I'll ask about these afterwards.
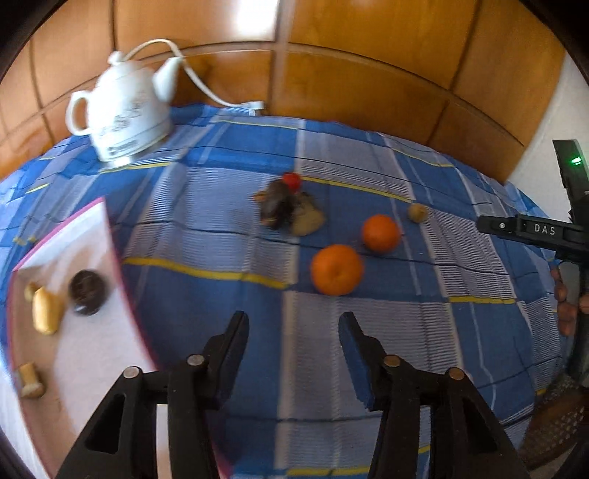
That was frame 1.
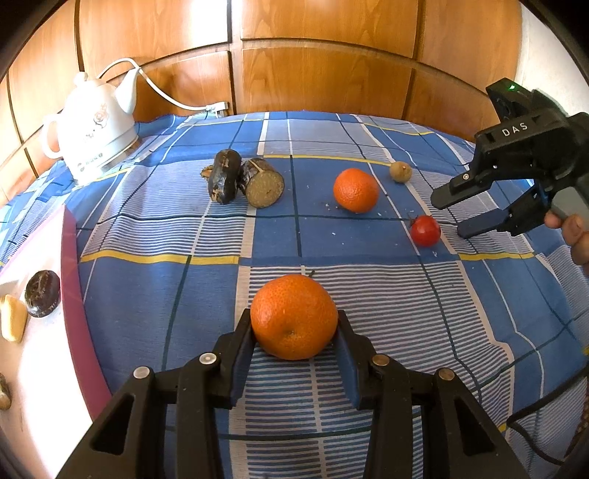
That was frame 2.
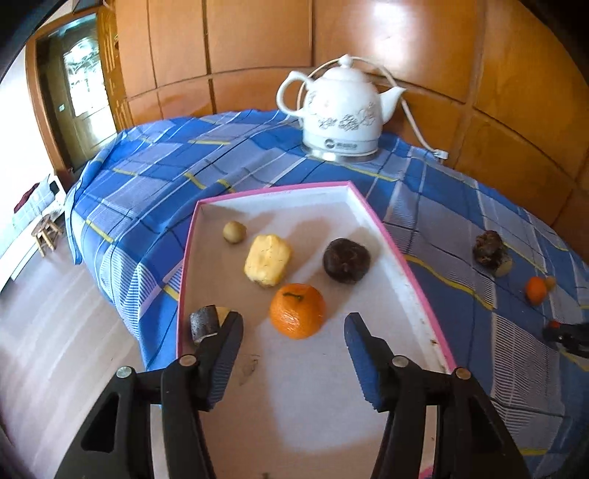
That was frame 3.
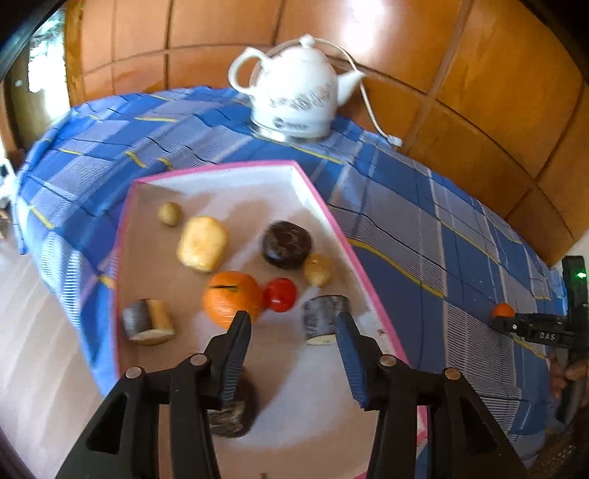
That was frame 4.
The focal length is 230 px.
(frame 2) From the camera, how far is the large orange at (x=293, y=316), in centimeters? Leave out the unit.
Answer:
9.2
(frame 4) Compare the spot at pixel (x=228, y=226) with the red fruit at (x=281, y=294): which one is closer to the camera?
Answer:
red fruit at (x=281, y=294)
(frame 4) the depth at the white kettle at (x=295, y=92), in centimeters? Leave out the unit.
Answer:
28.0
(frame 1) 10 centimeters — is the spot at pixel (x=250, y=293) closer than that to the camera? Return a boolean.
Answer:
false
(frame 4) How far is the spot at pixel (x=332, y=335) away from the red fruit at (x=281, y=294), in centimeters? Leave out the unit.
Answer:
4.5
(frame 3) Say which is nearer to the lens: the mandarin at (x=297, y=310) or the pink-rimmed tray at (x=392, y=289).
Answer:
mandarin
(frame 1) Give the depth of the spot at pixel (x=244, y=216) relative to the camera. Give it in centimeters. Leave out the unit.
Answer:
22.8
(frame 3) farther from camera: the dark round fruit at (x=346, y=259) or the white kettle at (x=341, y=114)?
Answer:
white kettle
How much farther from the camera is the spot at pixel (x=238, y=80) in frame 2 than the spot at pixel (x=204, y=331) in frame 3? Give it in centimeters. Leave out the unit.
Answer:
20.3
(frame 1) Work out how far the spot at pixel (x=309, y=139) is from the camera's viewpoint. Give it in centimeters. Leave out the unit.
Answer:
34.6
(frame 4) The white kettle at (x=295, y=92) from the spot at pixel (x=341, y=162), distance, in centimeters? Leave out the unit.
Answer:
13.5
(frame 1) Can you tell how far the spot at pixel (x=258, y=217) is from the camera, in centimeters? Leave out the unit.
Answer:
23.1
